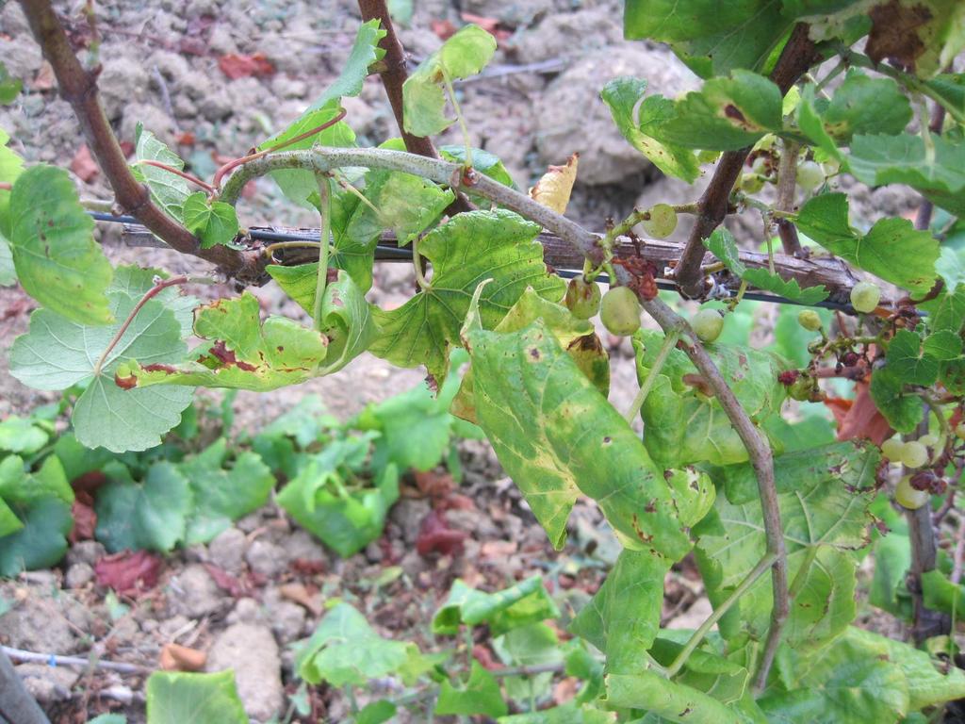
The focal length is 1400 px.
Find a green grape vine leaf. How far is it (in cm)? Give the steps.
Location: (573, 443)
Edge pixels: (464, 335), (685, 551)
Span in the image = sqrt((685 - 464)^2 + (551 - 335)^2) = 309 px
Real span ≈ 10.2 cm
Depth = focal length * real span / span in the image = 1400 * 10.2 / 309 = 46.2 cm
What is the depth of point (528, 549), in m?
1.032
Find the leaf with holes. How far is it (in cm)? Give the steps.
Location: (458, 282)
Edge pixels: (384, 357), (535, 224)
Span in the image = sqrt((535 - 384)^2 + (357 - 224)^2) = 201 px
Real span ≈ 7.7 cm
Depth = focal length * real span / span in the image = 1400 * 7.7 / 201 = 53.6 cm
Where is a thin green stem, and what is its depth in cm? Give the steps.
Location: (323, 247)
Edge pixels: (319, 330), (325, 175)
Span in the image = sqrt((325 - 319)^2 + (330 - 175)^2) = 155 px
Real span ≈ 5.6 cm
Depth = focal length * real span / span in the image = 1400 * 5.6 / 155 = 50.6 cm
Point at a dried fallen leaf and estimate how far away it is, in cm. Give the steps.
Location: (128, 571)
Edge pixels: (95, 573), (160, 569)
Span in the image = sqrt((160 - 95)^2 + (573 - 569)^2) = 65 px
Real span ≈ 4.2 cm
Depth = focal length * real span / span in the image = 1400 * 4.2 / 65 = 90.5 cm
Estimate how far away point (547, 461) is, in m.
0.478
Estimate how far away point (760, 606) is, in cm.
58.2
